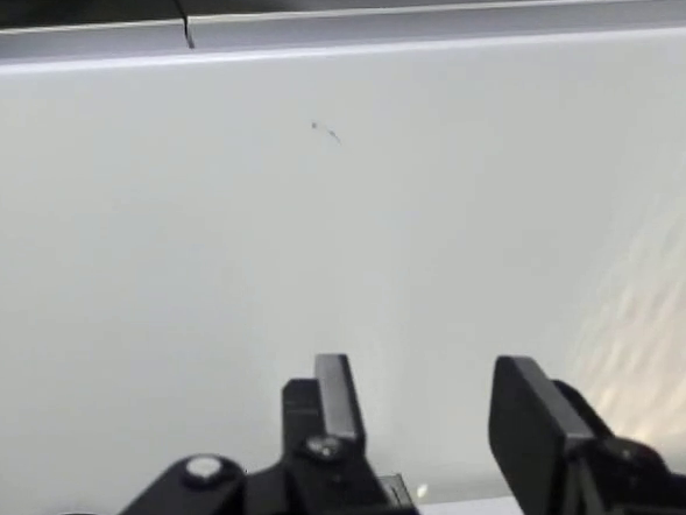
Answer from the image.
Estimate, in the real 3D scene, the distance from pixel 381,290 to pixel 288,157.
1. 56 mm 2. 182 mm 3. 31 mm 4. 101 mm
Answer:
4
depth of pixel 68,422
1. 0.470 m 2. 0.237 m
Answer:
1
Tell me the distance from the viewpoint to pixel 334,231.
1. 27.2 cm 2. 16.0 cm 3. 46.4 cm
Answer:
3
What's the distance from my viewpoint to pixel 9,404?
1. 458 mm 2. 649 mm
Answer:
1
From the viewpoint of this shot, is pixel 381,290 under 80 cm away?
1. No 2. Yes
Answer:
2
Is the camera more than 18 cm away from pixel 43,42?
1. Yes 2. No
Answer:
1
